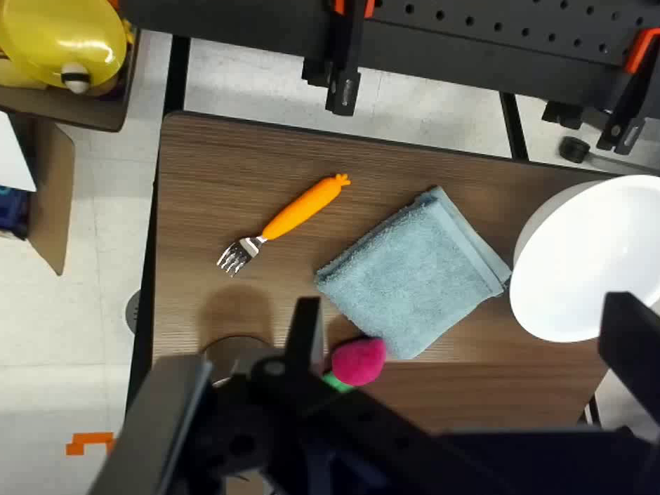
Would the part of the white bowl at (599, 260) be in the half of this photo touching the neighbouring image if the neighbour went on the right? Answer: yes
Would the white bowl at (599, 260) appear on the left or right if this photo were shown mirrored? Answer: left
